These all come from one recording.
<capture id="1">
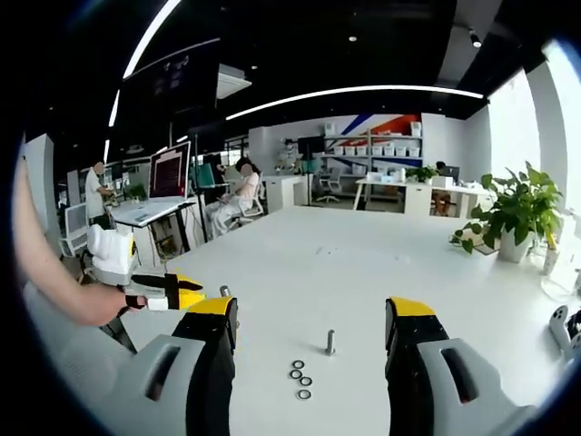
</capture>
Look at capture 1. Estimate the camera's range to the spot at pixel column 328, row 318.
0.33 metres
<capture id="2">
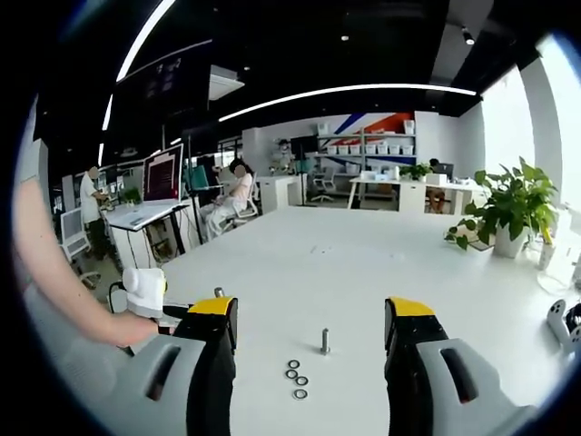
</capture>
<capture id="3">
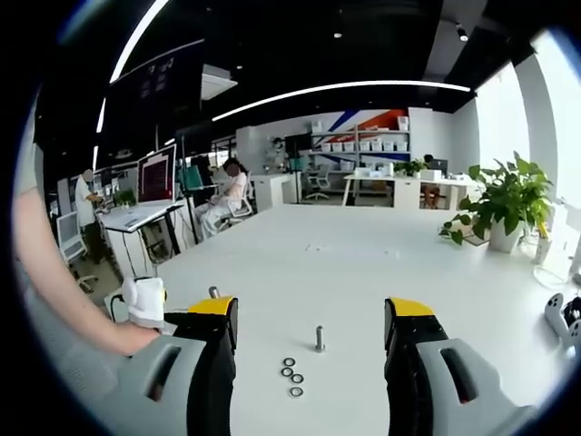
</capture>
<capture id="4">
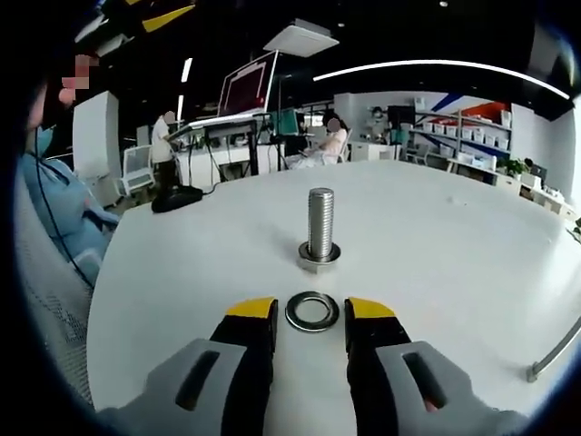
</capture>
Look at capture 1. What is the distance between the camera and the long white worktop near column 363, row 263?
0.52 metres
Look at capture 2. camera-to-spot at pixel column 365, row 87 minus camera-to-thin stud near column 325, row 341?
2.76 metres
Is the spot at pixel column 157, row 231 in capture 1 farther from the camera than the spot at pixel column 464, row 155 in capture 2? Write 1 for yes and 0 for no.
0
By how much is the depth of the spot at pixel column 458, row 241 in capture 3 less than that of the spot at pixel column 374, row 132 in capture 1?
4.41 metres
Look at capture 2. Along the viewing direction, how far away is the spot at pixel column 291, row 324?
0.31 metres
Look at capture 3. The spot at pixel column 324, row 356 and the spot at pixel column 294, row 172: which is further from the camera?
the spot at pixel column 294, row 172
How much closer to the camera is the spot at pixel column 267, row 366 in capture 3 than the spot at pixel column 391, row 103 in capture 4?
4.53 metres
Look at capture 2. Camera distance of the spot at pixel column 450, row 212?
2.98 metres
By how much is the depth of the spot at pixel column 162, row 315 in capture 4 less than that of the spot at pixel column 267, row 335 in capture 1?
0.19 metres
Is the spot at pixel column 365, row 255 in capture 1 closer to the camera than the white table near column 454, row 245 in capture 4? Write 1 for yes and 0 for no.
0
